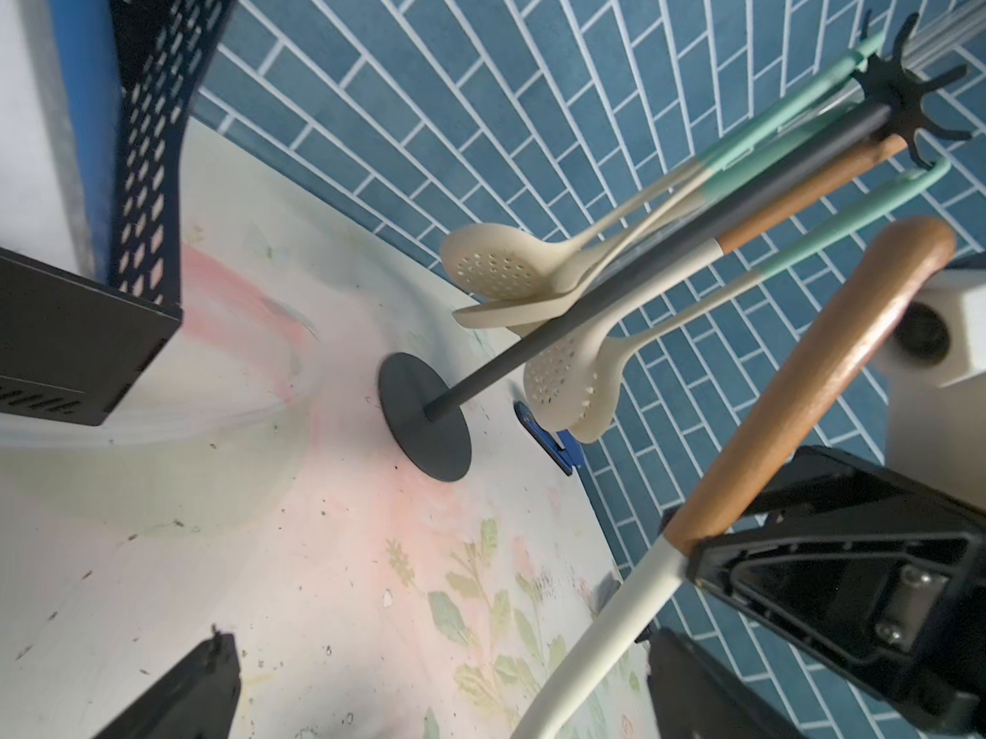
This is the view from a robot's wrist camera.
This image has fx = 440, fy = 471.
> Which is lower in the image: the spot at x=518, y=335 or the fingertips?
the fingertips
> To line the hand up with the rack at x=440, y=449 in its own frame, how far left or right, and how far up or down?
left 0.1in; down 6.4in
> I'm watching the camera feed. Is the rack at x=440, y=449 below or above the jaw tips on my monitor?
above
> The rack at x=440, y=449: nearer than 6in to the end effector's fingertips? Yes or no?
no
